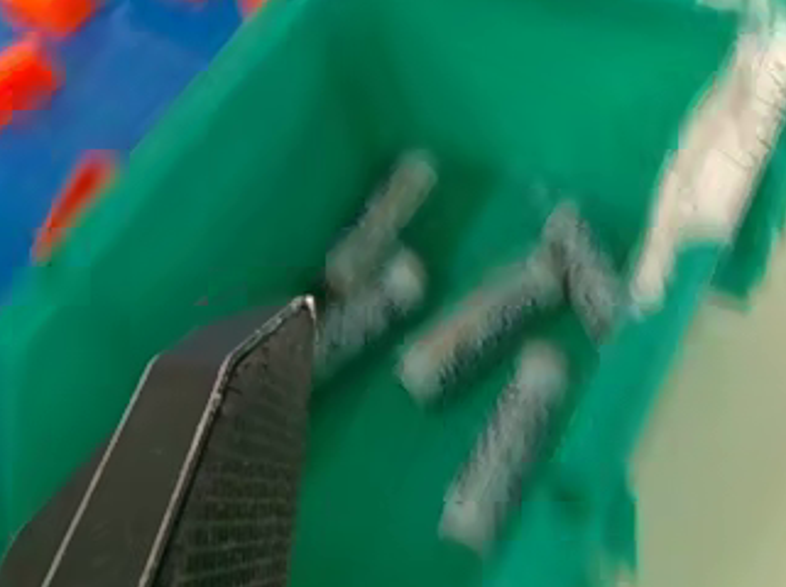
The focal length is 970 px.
* **true width of the silver-grey battery located at column 483, row 497 (m):** 0.013
* **the silver-grey battery located at column 483, row 497 end-to-end length (m):** 0.049
* **the silver-grey battery located at column 483, row 497 distance from viewpoint (m):** 0.208
